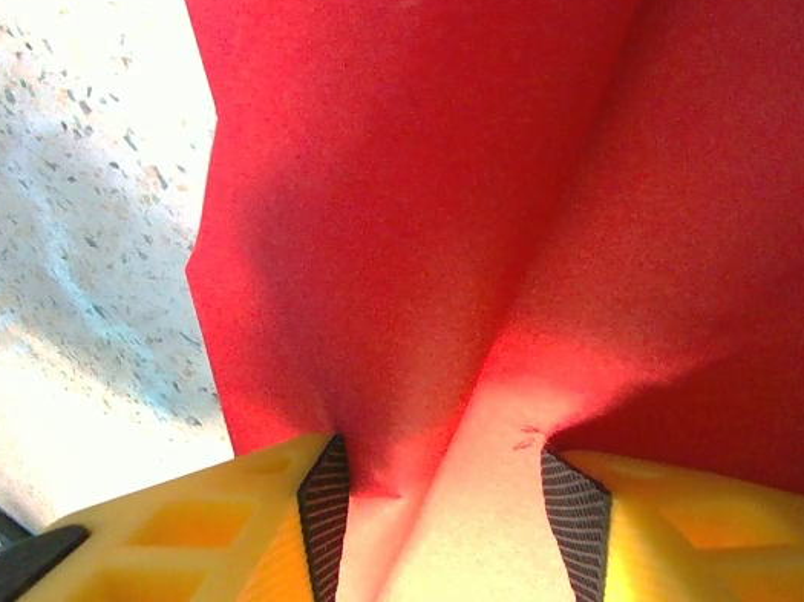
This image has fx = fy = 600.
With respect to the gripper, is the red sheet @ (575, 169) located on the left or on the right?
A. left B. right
B
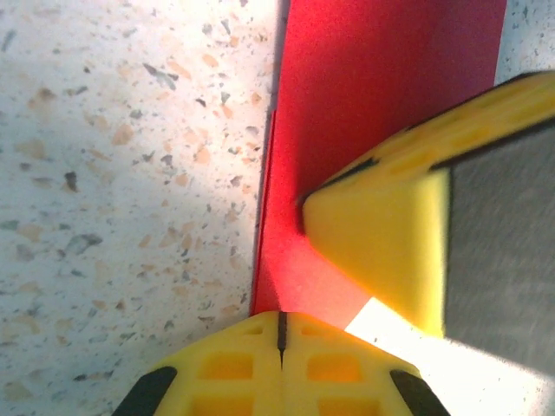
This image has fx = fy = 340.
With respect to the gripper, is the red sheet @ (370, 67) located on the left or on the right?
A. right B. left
A
